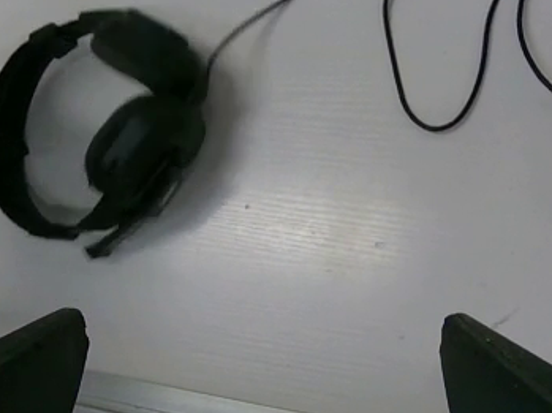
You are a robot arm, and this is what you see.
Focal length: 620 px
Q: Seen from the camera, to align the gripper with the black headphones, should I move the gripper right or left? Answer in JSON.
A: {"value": "left"}
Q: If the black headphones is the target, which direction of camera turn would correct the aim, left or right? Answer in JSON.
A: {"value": "left"}
